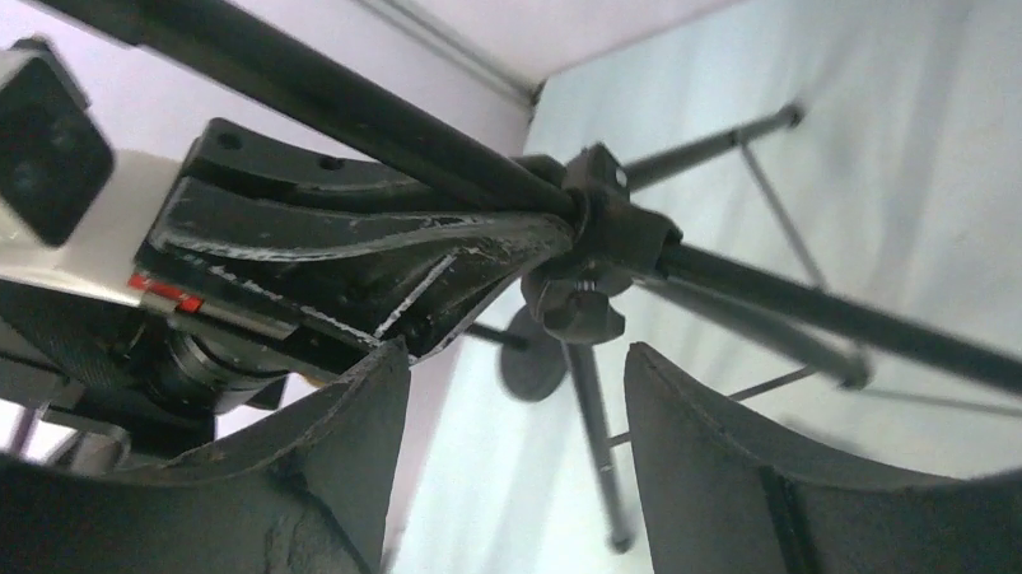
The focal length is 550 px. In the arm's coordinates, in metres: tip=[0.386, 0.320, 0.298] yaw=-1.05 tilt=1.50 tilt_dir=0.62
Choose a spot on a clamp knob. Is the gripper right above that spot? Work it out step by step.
Clamp knob: pixel (574, 309)
Going straight down, the gripper lands at: (922, 490)
Error right in the image ~ -0.011 m
Error up in the image ~ 0.029 m
Image right, in the arm's axes = (cos(yaw), sin(yaw)) = (cos(-1.05), sin(-1.05)) = (0.498, -0.867)
Image up, in the arm's axes = (-sin(yaw), cos(yaw)) = (0.867, 0.498)
Move = error right * image right + error up * image up = -0.011 * (0.498, -0.867) + 0.029 * (0.867, 0.498) = (0.020, 0.024) m
New position = tip + move = (0.386, 0.320) + (0.020, 0.024) = (0.406, 0.344) m
Length of the move = sqrt(0.020**2 + 0.024**2) = 0.031 m
Lined up (within 0.02 m)? 0.031 >= 0.02, so no
